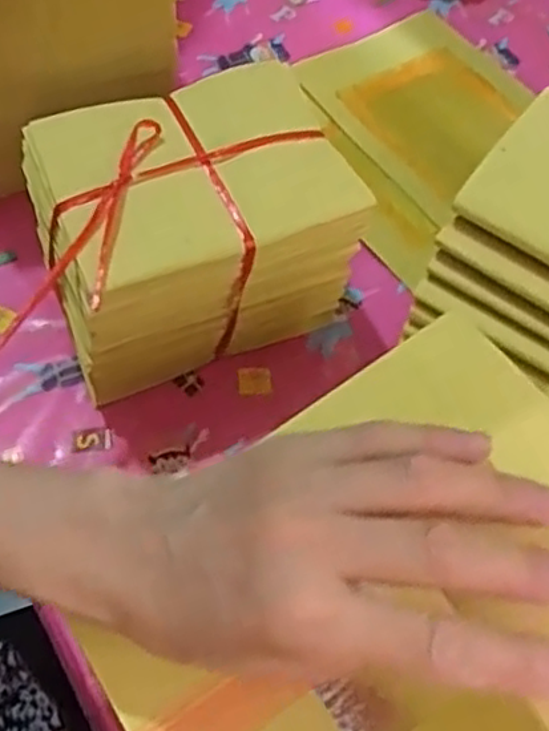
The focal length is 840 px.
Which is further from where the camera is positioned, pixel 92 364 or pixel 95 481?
pixel 92 364

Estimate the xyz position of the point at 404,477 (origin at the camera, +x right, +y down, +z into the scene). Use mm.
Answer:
(40, 33, 276)

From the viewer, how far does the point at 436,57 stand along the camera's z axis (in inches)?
26.37

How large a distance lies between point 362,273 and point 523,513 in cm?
30.0

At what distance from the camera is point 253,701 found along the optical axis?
1.130ft

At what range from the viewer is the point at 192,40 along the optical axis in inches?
26.49

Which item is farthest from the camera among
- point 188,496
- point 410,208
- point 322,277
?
point 410,208

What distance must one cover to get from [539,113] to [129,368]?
0.278 metres

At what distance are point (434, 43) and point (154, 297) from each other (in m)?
0.385

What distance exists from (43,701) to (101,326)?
303 mm

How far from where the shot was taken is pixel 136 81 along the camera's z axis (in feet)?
1.703

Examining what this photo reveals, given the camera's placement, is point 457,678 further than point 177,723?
No

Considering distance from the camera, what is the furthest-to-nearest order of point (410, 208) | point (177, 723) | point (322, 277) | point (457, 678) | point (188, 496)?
point (410, 208) > point (322, 277) > point (177, 723) > point (188, 496) > point (457, 678)

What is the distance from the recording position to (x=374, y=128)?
0.643 m

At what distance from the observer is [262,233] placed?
0.427 meters

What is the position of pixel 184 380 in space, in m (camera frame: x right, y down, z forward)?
(-0.057, 0.008, 0.531)

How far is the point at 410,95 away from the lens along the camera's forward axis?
65.7 cm

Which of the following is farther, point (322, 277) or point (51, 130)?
point (322, 277)

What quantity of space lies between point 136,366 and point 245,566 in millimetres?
242

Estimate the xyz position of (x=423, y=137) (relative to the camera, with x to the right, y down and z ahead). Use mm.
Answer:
(115, -177, 647)

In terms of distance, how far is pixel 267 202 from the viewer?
1.424ft

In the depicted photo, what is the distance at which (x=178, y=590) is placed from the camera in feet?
0.916

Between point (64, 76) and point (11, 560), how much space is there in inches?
12.11
